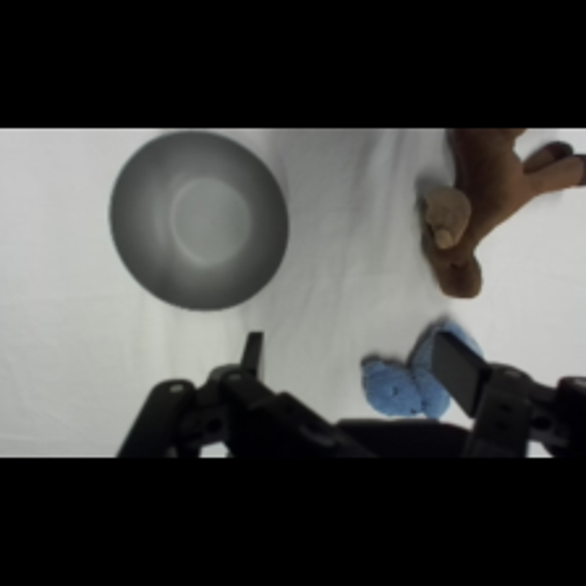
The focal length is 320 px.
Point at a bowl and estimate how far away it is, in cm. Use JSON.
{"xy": [200, 218], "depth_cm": 36.3}
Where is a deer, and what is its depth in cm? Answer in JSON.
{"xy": [490, 197], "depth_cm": 31.6}
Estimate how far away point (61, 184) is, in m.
0.35
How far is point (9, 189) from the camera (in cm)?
35.5
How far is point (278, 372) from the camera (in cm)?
42.5
